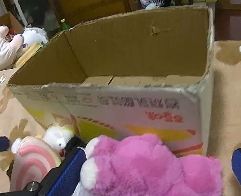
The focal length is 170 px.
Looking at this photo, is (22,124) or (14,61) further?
(14,61)

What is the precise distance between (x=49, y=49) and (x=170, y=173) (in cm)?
25.8

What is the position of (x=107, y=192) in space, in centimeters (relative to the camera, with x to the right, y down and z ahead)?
(-1.0, 5.6, 9.3)

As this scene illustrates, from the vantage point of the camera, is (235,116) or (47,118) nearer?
(235,116)

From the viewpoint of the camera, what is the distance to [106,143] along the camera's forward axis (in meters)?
0.131

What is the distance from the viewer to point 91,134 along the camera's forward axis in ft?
0.611

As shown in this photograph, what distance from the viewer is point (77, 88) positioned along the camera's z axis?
12.8cm

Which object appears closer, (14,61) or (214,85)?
(214,85)

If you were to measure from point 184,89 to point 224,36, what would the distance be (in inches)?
51.58

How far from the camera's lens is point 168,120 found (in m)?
0.111

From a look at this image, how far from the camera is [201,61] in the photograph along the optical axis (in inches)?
8.83

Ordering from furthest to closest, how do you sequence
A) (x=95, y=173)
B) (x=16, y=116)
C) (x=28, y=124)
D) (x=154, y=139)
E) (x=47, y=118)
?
(x=16, y=116), (x=28, y=124), (x=47, y=118), (x=154, y=139), (x=95, y=173)

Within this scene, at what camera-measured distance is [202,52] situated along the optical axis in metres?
0.213

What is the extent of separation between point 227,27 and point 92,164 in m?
1.517

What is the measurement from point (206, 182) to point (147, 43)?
0.648ft

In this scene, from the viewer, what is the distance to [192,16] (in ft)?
0.608

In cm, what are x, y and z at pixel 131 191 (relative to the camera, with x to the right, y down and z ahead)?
(0.4, 5.7, 9.5)

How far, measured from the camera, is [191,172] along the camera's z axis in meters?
0.109

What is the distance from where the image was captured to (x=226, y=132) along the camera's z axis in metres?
0.163

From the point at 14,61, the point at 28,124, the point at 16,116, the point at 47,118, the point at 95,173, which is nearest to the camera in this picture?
the point at 95,173

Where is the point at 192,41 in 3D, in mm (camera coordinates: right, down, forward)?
(94, -77, 209)

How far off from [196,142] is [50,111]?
157 millimetres

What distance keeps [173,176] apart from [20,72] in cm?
23.7
